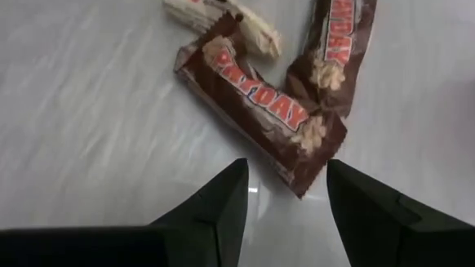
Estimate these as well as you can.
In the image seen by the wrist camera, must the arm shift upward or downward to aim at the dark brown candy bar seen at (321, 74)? Up.
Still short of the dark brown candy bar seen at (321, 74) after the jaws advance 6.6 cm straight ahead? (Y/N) N.
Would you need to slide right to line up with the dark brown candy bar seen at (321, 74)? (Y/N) Y.
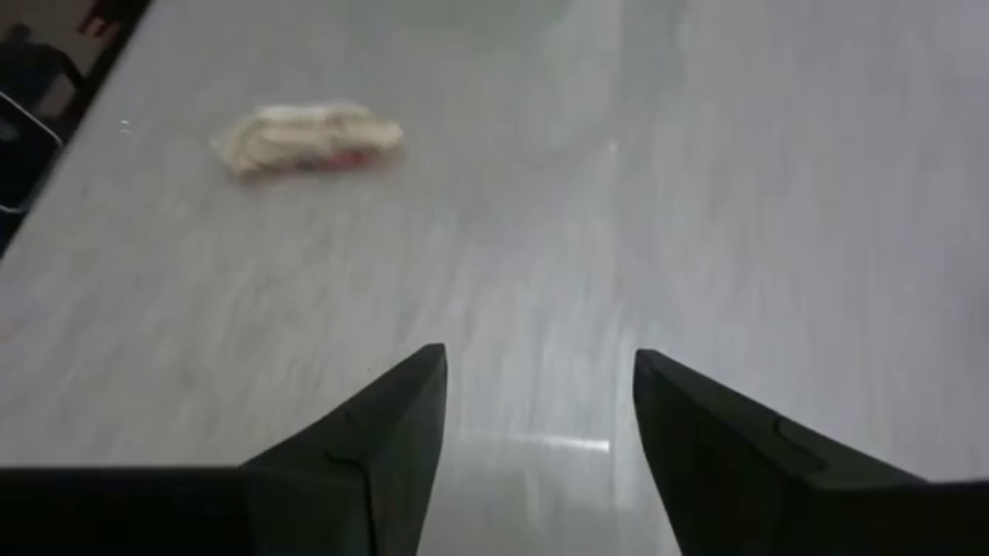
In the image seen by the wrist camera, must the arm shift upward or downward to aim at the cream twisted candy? Up.
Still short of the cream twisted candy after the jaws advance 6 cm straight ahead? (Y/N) Y.
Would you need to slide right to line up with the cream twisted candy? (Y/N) N.
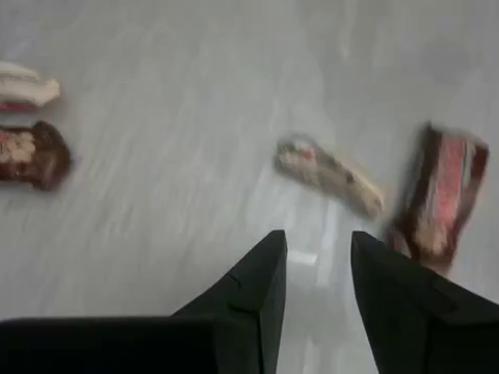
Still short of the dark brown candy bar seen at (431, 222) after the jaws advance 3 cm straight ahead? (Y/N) Y.
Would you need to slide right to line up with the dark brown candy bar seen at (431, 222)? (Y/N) Y.
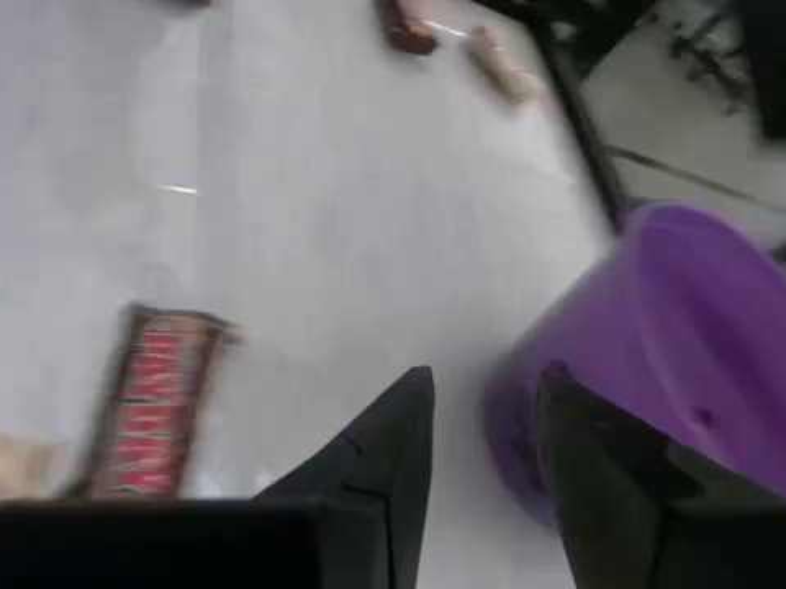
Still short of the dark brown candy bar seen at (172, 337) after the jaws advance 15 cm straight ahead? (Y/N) N.
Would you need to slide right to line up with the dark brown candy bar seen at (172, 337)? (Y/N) N.
